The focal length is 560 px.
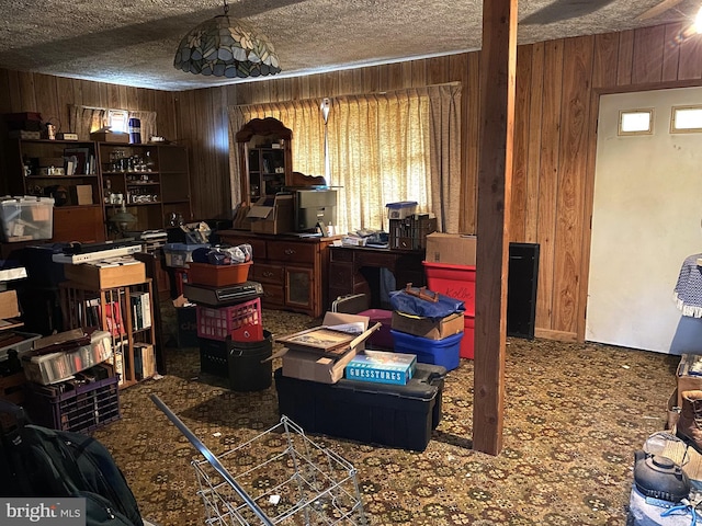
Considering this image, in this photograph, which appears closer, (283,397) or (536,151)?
(283,397)

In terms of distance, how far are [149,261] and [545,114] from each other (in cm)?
320

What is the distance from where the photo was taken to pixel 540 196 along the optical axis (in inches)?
178

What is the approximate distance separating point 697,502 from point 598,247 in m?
2.60

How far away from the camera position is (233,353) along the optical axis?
3.52 m

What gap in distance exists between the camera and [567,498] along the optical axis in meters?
2.40

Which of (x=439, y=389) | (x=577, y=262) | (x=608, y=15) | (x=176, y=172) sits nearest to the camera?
(x=439, y=389)

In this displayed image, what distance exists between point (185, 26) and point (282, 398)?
258 cm

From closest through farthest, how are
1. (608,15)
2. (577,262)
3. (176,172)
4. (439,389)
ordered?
(439,389) → (608,15) → (577,262) → (176,172)

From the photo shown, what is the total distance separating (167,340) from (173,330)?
238 millimetres

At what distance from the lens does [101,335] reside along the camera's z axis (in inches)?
125

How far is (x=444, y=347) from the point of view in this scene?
12.3ft

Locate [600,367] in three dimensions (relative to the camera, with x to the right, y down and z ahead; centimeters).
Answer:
(177, 74, 393)

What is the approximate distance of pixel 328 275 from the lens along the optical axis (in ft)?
17.4

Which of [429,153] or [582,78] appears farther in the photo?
[429,153]

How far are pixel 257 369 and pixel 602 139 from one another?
3064mm

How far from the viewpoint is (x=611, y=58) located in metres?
4.11

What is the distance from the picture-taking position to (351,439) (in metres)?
2.93

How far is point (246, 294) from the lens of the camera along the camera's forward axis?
3764mm

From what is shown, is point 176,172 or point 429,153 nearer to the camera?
point 429,153

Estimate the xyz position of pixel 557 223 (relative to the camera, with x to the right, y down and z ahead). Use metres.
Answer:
(1.67, -0.32, 4.48)

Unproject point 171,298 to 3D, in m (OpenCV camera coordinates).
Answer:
(-1.90, 0.38, 5.88)

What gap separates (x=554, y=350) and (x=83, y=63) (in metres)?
4.78
